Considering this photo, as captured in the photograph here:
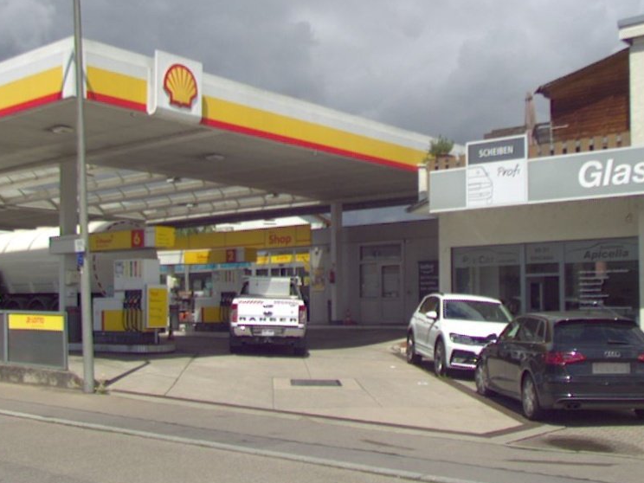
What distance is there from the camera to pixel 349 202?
31081 millimetres

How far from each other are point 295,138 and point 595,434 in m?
11.5

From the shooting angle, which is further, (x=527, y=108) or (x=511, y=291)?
(x=511, y=291)

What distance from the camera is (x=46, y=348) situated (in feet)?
50.5

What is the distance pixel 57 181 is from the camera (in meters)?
26.5

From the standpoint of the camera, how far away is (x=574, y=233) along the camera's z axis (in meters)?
20.3

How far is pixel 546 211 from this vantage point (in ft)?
68.2

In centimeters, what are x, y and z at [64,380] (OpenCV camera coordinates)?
(-448, 235, 1473)

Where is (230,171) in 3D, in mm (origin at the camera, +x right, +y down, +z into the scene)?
(-2637, -1924, 24720)

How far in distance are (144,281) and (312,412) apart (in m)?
8.85

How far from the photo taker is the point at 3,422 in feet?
37.7

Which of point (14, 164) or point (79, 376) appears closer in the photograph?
point (79, 376)

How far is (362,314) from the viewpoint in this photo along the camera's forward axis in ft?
103

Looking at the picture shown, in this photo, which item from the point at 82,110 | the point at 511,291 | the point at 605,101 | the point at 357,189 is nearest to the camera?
the point at 82,110

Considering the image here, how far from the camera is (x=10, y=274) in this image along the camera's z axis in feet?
86.9

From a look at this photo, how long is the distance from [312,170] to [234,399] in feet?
38.7

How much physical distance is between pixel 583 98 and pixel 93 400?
12763 millimetres

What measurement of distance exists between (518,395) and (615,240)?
8.82 m

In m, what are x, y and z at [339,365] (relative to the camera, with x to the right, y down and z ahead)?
(0.38, 2.70, 19.15)

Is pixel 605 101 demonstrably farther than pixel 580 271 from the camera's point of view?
No

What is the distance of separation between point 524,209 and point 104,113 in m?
10.2

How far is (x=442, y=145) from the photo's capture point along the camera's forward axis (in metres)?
22.2

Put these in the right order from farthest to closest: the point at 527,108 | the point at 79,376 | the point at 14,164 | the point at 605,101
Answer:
the point at 14,164 → the point at 527,108 → the point at 605,101 → the point at 79,376
